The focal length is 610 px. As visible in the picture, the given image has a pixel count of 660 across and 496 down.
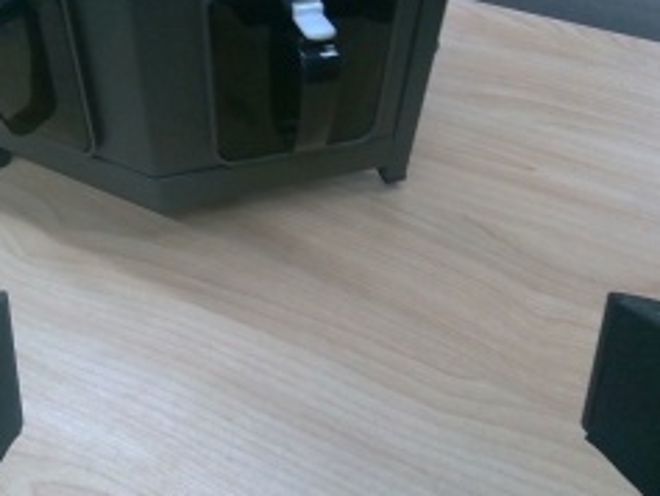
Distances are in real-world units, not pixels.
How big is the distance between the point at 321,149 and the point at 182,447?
15.0 centimetres

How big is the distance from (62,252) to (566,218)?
25.5cm

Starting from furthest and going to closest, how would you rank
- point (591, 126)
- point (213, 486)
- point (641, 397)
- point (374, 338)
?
point (591, 126)
point (374, 338)
point (213, 486)
point (641, 397)

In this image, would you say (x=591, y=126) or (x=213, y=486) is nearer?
(x=213, y=486)

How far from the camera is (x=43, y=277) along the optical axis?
27.4 centimetres

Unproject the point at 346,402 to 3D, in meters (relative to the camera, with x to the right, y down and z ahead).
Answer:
(0.006, 0.063, 0.246)

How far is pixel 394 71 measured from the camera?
0.910ft

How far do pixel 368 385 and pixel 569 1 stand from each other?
1.88m

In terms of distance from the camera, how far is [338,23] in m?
0.25

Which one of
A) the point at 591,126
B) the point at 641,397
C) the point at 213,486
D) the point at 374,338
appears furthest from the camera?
the point at 591,126

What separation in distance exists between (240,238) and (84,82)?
0.10 m

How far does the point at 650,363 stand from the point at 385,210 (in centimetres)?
23.9

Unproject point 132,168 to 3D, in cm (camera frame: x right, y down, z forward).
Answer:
(-9.1, -3.7, 27.1)

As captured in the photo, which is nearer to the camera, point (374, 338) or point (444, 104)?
point (374, 338)

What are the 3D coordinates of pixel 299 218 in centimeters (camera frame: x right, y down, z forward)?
(-1.7, -1.5, 31.3)

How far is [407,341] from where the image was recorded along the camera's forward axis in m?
0.27

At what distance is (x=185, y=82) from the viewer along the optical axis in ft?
0.79

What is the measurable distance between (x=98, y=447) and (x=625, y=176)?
30.2 centimetres

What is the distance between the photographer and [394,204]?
1.067 ft

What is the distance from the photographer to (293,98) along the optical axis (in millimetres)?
250

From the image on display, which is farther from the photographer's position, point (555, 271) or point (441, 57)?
point (441, 57)

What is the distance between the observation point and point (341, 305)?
27.9cm

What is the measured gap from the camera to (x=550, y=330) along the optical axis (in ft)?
0.92
